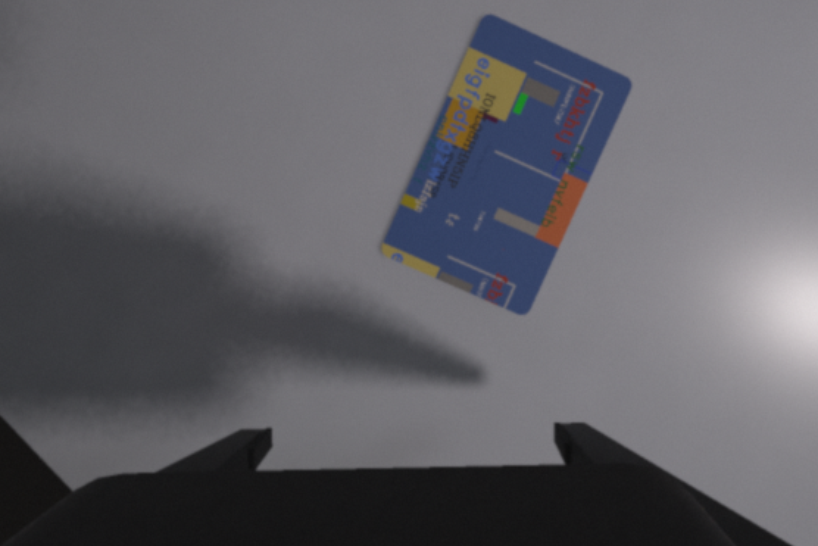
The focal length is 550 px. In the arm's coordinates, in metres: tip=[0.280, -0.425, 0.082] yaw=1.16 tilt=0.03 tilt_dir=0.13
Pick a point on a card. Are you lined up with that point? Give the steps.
Card: pixel (506, 165)
Spot straight below the gripper: (416, 396)
Gap right in the picture ≈ 0.032 m
Gap up in the picture ≈ 0.077 m
Picture right, in the arm's axes = (cos(yaw), sin(yaw)) = (cos(1.16), sin(1.16)) = (0.399, 0.917)
Picture up, in the arm's axes = (-sin(yaw), cos(yaw)) = (-0.917, 0.399)
Move = gap right × picture right + gap up × picture up = 0.032 × (0.399, 0.917) + 0.077 × (-0.917, 0.399) = (-0.058, 0.060) m
Goal = tip + move = (0.280, -0.425) + (-0.058, 0.060) = (0.222, -0.365) m
Length of the move = √((-0.058)² + 0.060²) = 0.083 m
Lined up (within 0.02 m)? 0.083 ≥ 0.02, so no
